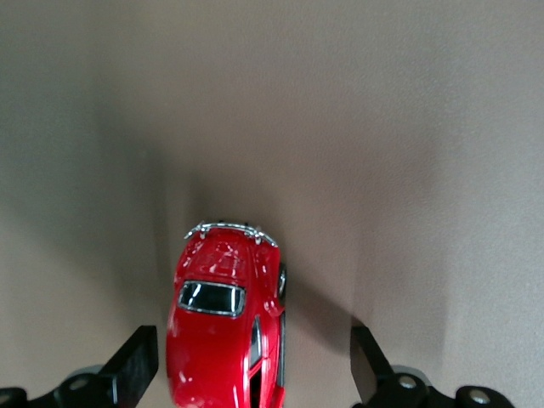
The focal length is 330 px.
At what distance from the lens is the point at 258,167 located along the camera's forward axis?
0.466 feet

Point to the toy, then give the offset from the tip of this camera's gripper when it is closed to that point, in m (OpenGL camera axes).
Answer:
[225, 327], offset (-0.008, 0.018, 0.044)

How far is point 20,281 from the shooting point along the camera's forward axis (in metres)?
0.190

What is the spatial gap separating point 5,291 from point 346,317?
19.8cm

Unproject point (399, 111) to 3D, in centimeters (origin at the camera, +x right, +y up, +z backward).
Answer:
(4.7, 3.6, -12.4)

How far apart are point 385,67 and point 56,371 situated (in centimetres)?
24.4

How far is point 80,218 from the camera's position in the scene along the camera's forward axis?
0.560 feet

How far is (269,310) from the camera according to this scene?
131mm

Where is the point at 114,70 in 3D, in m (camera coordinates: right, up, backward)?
(-0.073, 0.062, -0.148)

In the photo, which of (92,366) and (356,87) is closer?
(356,87)

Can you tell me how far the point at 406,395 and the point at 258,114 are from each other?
11.2 cm

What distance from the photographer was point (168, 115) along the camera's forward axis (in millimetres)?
147

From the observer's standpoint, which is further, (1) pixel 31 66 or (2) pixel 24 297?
(2) pixel 24 297

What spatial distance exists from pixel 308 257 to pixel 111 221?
0.101 m

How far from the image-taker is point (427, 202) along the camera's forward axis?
12.9 centimetres

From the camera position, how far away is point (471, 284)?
0.132 metres

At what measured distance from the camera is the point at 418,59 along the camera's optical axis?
0.390ft

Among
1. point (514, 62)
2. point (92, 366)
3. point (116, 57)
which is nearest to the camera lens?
point (514, 62)
